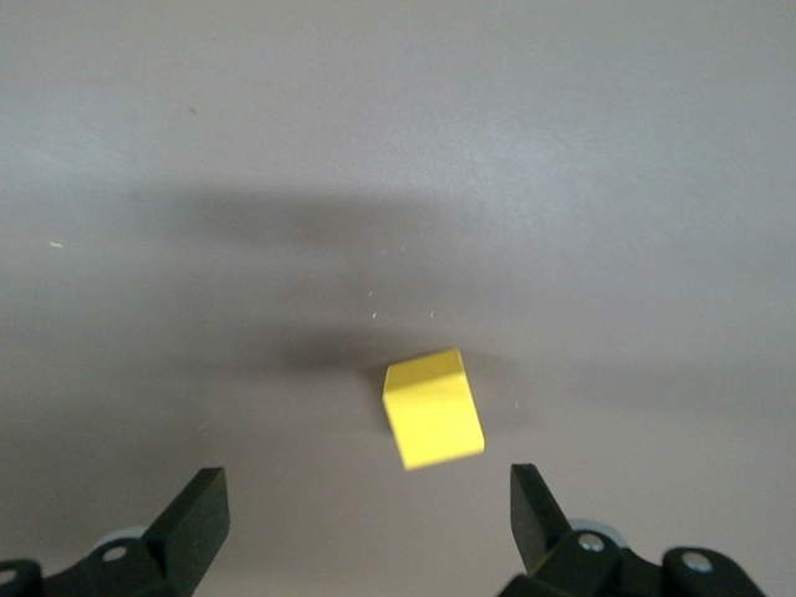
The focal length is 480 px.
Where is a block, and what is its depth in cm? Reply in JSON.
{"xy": [429, 404], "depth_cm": 27.8}
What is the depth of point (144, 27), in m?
0.291
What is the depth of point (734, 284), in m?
0.309
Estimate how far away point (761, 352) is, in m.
0.317
